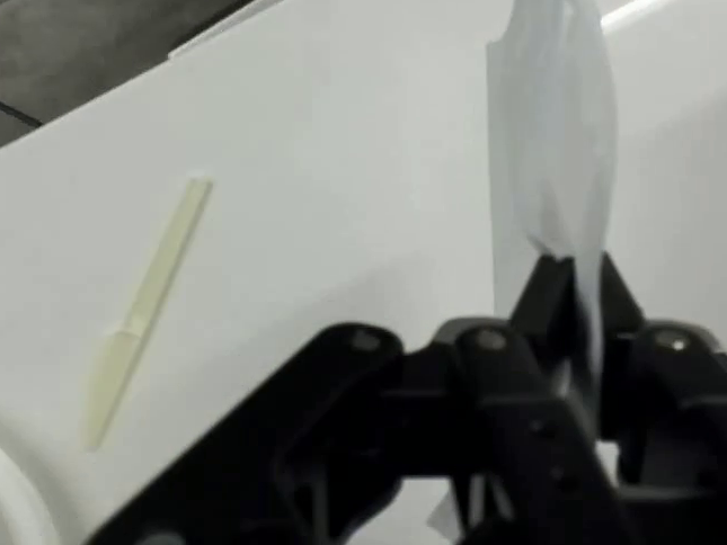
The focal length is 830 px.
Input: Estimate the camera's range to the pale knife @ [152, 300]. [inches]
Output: 15.8 in
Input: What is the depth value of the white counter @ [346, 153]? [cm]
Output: 38.5 cm
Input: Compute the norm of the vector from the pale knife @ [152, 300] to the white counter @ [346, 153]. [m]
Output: 0.116 m
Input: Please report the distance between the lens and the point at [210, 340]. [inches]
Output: 16.1 in
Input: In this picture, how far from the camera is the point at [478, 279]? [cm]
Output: 40.2 cm
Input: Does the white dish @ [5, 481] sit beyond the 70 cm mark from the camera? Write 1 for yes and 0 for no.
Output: 0
